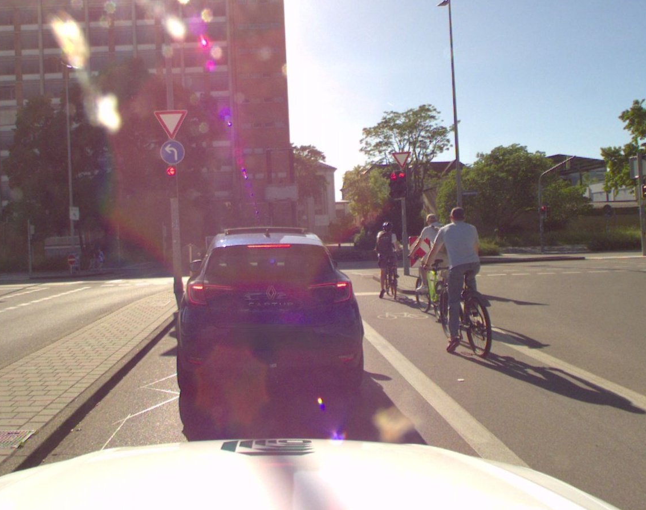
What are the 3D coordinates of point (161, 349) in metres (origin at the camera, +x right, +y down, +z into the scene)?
(-2.22, 1.24, 7.29)

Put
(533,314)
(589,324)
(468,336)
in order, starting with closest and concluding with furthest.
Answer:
(468,336)
(589,324)
(533,314)

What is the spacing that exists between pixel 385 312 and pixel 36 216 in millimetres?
42288

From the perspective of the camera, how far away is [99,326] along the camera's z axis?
840 cm

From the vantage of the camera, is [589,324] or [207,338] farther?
[589,324]

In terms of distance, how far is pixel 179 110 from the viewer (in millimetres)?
13618

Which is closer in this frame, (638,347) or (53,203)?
(638,347)

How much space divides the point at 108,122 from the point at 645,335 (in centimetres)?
4804

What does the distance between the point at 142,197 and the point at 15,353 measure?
46.4m

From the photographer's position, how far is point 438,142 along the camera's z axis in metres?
67.1

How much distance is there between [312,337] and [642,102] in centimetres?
5258

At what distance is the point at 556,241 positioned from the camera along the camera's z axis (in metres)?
46.1

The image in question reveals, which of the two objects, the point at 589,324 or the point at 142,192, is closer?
the point at 589,324

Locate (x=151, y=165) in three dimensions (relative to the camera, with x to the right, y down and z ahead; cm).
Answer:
(-1599, -813, 4908)

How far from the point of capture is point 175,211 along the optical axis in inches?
2020

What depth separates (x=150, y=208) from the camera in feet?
163

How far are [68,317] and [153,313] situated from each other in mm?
1982

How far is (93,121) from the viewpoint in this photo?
162 feet

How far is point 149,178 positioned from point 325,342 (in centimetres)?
4801

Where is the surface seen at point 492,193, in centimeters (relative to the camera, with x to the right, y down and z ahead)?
(1360, -514, 4771)

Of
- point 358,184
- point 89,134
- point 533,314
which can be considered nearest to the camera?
point 533,314

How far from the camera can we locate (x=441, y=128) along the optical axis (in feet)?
215

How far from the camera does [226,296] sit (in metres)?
4.95
